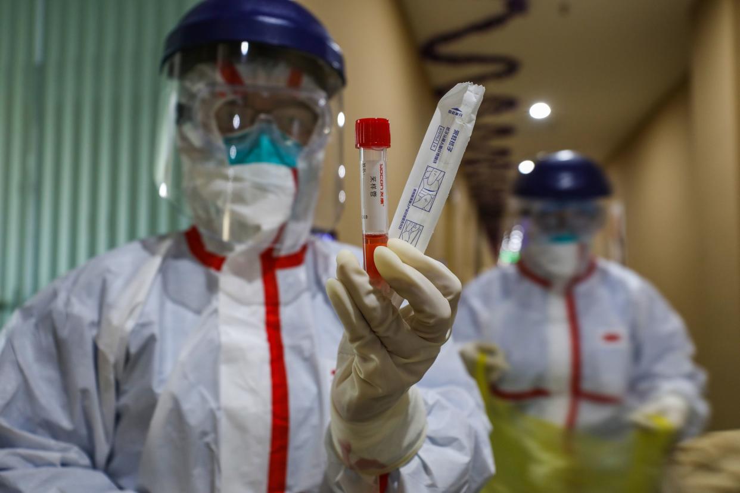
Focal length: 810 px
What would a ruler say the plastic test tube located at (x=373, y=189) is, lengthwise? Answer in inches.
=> 4.0in.
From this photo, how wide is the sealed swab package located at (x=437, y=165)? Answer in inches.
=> 1.0in.
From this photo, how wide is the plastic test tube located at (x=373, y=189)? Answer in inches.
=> 0.6in.
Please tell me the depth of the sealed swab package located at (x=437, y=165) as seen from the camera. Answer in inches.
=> 19.3in.
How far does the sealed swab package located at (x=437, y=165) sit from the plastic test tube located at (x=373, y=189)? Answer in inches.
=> 1.6in.
